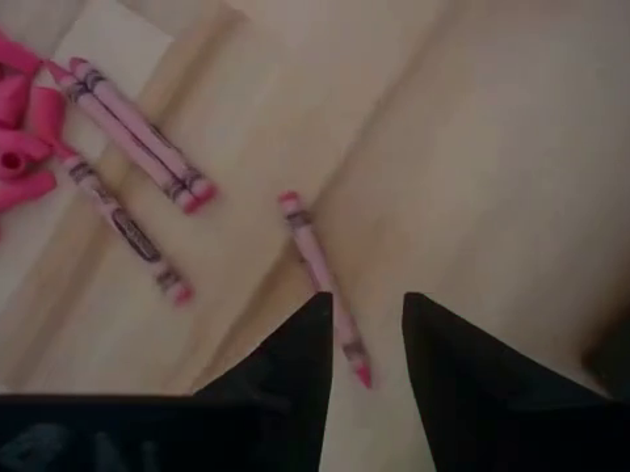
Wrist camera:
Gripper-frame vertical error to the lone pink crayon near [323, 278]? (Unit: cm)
down: 2.4 cm
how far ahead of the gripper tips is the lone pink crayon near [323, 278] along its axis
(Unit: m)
approximately 0.072 m
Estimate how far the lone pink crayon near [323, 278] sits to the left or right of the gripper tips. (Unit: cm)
left: 1.4 cm
